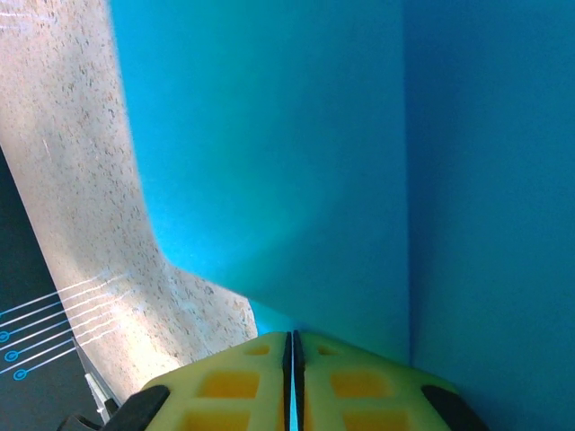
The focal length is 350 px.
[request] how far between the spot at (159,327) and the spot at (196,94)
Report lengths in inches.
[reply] about 5.6 in
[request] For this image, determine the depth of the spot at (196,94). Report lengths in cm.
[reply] about 9.4 cm
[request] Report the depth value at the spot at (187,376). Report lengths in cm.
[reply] about 6.6 cm
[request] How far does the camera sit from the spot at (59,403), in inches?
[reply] about 24.5 in
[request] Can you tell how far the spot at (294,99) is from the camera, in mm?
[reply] about 70 mm
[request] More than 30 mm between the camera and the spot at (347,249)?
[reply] yes
